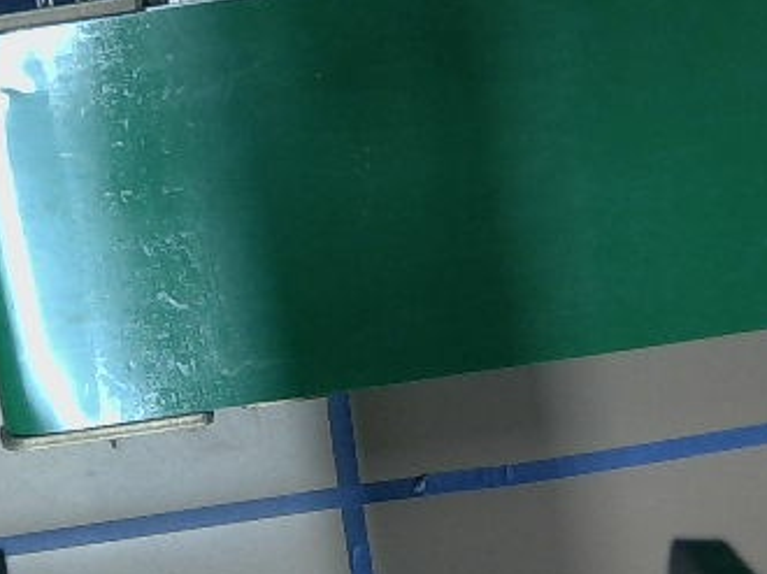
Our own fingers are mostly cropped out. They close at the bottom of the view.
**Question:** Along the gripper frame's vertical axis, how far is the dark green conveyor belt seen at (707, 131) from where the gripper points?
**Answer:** 5.0cm up

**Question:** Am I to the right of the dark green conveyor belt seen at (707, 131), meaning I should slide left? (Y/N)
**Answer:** N

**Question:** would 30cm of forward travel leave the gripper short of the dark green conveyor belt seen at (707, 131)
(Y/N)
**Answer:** N

